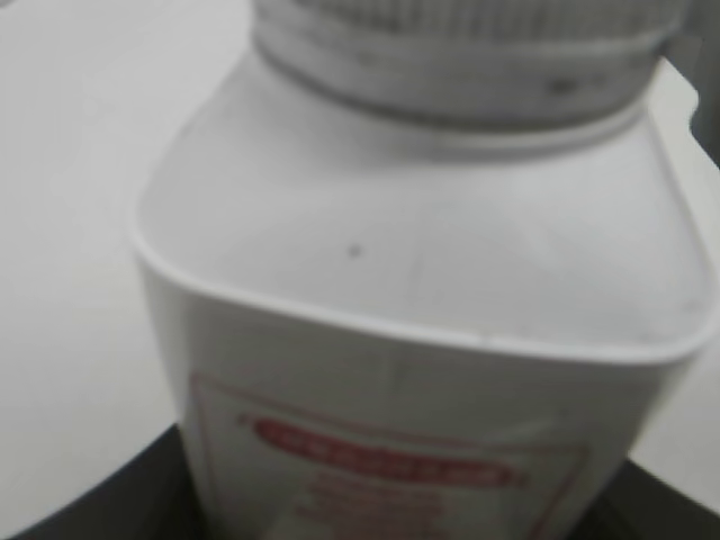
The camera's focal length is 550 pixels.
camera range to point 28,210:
275 millimeters
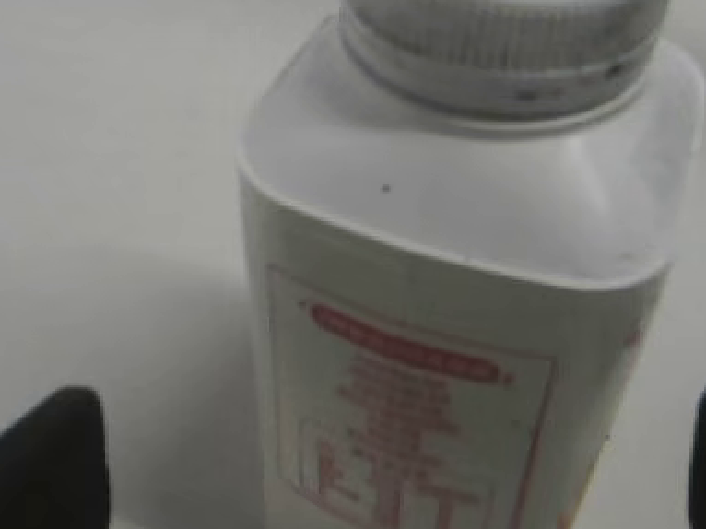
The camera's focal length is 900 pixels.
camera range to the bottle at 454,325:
108 millimeters
